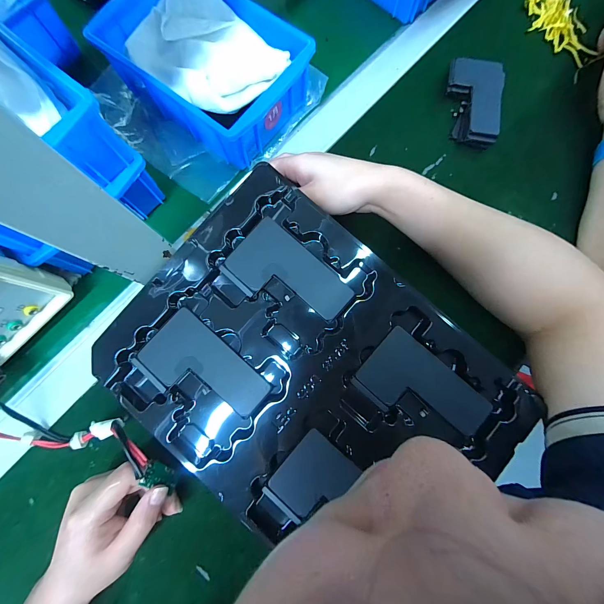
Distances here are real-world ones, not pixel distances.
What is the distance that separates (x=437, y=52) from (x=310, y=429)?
45.1 centimetres

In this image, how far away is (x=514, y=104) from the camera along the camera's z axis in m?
0.34

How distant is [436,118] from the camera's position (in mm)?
334

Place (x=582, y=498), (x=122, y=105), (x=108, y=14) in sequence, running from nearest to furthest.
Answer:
(x=582, y=498) < (x=108, y=14) < (x=122, y=105)

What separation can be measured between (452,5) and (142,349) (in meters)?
0.54

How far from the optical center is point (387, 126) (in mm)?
333

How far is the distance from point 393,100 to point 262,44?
159 mm

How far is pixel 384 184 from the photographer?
9.74 inches

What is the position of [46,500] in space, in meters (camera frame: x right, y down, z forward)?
(-0.234, 0.182, 0.260)

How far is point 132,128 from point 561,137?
490mm

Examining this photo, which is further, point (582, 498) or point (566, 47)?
point (566, 47)

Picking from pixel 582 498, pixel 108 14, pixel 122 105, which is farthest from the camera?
pixel 122 105

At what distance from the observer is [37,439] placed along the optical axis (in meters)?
0.27

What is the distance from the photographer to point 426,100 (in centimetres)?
33.9

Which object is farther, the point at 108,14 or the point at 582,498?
the point at 108,14

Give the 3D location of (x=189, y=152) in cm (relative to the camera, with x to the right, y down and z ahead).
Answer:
(-13.1, -17.4, 32.9)

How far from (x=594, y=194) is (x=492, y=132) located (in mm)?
118

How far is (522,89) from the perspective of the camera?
0.34 meters

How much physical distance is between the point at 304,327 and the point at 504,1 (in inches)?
19.39

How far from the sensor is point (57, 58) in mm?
326

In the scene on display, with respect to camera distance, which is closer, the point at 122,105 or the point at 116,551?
the point at 116,551

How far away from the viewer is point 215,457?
207 mm

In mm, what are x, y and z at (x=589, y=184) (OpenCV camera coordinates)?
(300, -122, 296)
